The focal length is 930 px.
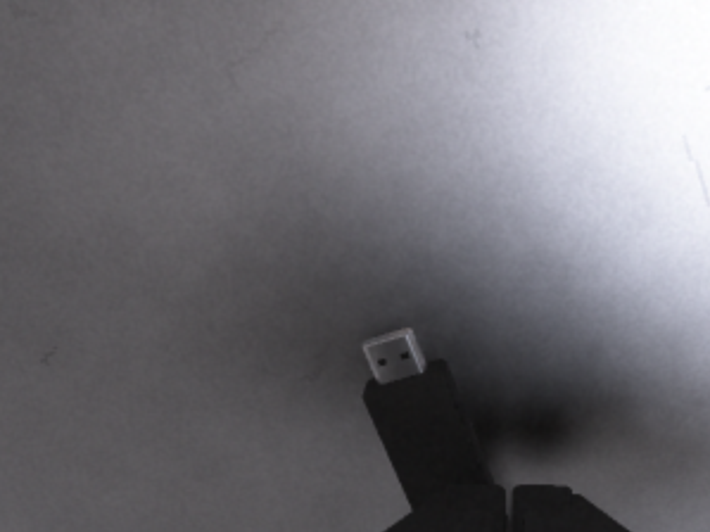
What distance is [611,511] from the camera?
0.480ft

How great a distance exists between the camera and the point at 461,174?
0.131m

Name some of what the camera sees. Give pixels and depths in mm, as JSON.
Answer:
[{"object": "plug", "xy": [421, 421], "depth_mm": 140}]

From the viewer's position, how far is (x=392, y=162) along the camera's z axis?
0.132 metres

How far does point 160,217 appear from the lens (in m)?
0.141

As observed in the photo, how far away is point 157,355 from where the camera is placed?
0.492ft

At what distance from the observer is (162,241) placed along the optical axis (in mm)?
143
